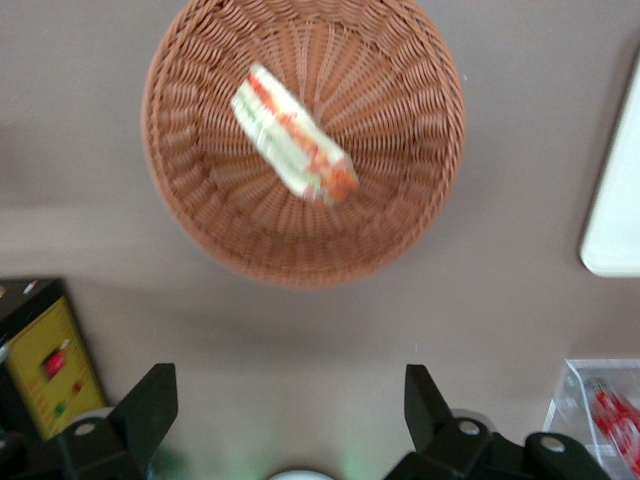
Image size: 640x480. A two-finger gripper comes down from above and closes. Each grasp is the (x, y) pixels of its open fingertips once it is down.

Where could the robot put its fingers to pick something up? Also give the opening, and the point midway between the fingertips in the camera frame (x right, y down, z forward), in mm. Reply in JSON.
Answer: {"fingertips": [[268, 173], [353, 139]], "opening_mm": 74, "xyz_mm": [-10, -71, 312]}

